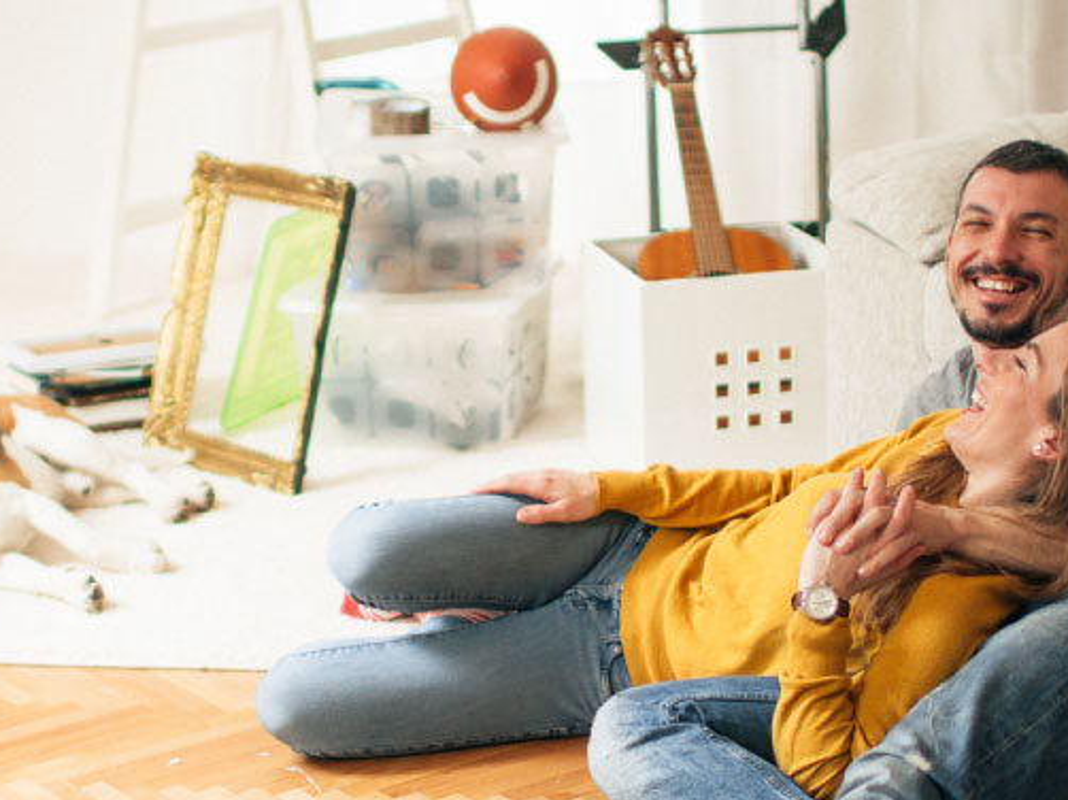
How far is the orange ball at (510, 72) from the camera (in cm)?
354.1
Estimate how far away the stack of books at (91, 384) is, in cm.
380.3
